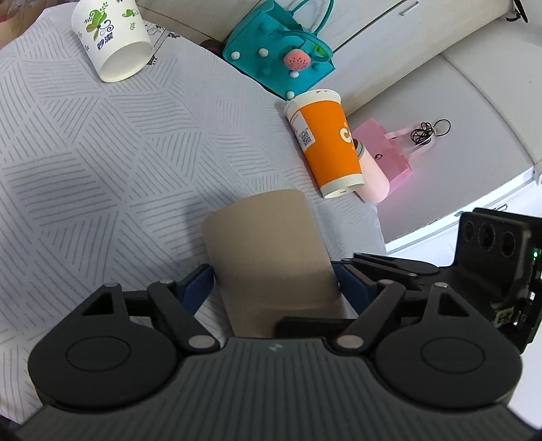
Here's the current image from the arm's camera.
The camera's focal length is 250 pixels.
[request] Is the orange cup at <326, 148> farther from the camera than the grey patterned desk at <101, 153>? Reply YES or NO.
[reply] YES.
[request] Does the teal felt bag at <281, 57> or the white leaf-print cup at <112, 40> sit farther from the camera?
[reply] teal felt bag
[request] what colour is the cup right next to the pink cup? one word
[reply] orange
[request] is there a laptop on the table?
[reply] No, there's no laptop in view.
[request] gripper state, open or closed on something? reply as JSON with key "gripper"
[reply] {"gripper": "closed"}
